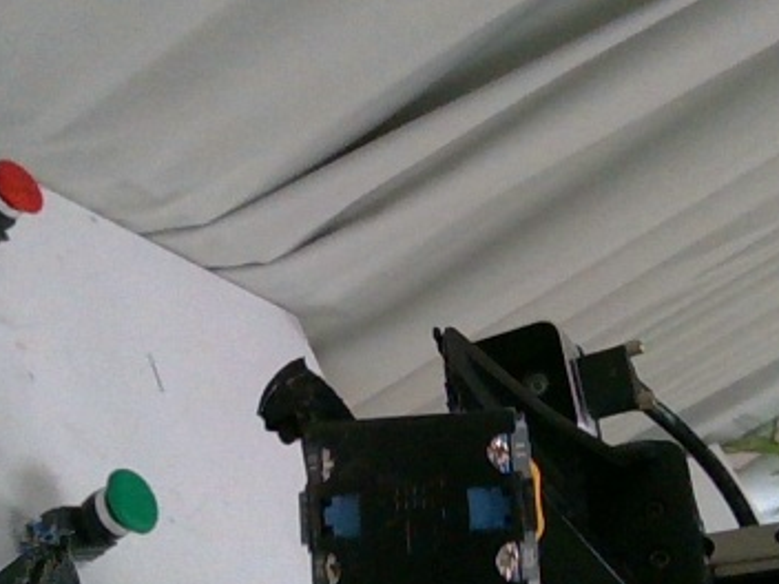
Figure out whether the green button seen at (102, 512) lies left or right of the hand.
left
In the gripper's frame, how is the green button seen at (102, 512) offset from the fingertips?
left 13.6 cm, then down 23.4 cm, then forward 29.1 cm
